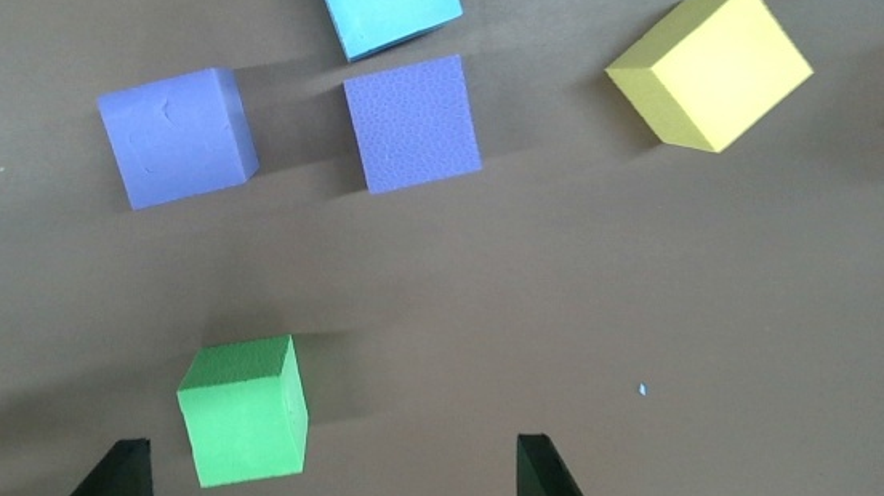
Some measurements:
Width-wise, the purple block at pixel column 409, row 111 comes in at 5.9 cm.
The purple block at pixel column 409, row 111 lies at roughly 31.4 cm from the camera.
